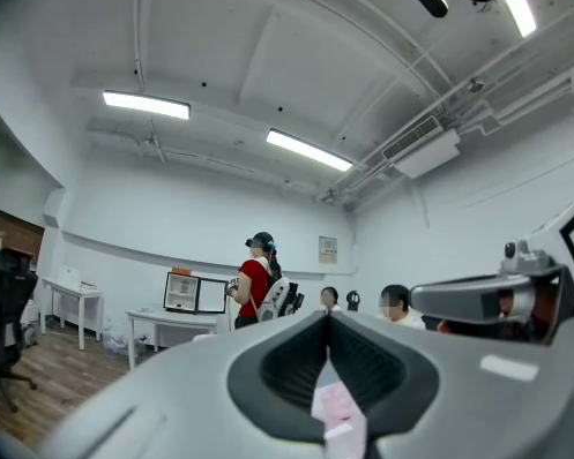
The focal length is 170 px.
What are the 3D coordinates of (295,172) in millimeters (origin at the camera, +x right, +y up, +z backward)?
(128, 1042, -3083)

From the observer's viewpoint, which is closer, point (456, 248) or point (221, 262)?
point (456, 248)

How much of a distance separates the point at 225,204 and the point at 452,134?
3.454 m

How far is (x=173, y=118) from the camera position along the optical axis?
217.6 centimetres

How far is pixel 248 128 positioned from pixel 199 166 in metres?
1.191

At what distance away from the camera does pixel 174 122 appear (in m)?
2.256

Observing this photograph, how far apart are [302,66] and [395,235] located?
287.6cm

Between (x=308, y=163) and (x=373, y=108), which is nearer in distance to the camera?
(x=373, y=108)

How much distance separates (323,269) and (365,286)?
887 mm

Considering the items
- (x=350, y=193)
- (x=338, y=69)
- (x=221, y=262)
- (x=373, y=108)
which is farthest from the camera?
(x=350, y=193)

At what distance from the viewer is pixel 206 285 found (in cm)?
218.9

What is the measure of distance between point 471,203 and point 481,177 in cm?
40.1

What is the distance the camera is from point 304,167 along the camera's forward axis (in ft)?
10.167

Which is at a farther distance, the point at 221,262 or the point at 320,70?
the point at 221,262

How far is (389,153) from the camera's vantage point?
199.8 centimetres

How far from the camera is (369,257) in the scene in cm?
312.5

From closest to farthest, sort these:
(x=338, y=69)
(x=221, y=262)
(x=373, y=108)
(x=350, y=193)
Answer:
(x=338, y=69) → (x=373, y=108) → (x=221, y=262) → (x=350, y=193)

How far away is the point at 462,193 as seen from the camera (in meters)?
1.610

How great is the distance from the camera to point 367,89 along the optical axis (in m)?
1.624

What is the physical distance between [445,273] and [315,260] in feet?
7.228

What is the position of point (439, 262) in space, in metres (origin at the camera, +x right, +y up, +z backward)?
(2.084, -0.489, -1.825)

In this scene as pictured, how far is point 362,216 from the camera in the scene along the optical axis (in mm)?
3520

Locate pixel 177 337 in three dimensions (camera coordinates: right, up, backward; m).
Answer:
(-1.697, -1.590, -2.262)
